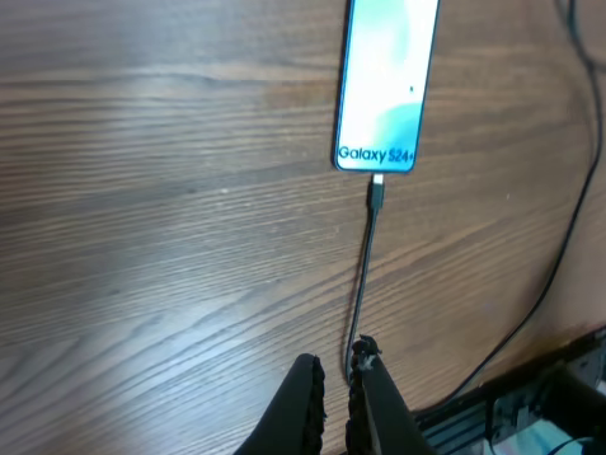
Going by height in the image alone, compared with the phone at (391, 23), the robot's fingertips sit lower.
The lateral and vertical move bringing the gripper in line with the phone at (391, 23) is 5 cm to the right and 7 cm up.
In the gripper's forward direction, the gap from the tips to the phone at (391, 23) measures 27 cm.
